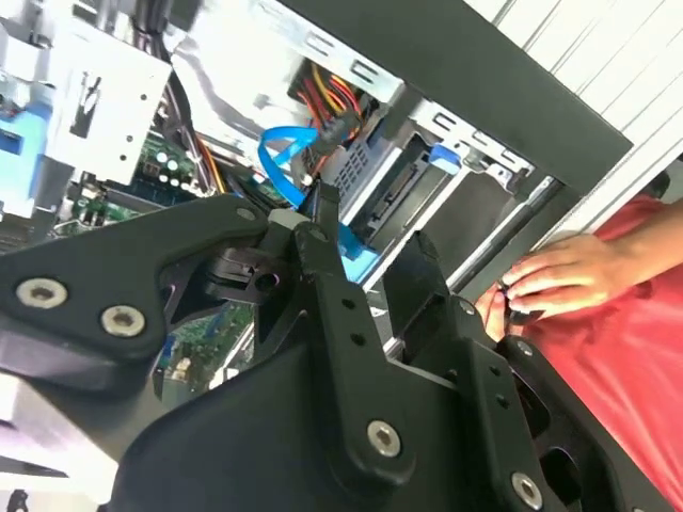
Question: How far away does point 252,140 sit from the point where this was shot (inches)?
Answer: 14.4 inches

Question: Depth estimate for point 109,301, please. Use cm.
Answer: 7.0 centimetres

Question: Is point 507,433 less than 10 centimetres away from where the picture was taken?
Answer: yes

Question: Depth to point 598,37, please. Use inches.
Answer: 14.4 inches

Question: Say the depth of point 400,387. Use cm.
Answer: 8.5 centimetres

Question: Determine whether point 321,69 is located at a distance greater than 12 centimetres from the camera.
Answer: yes

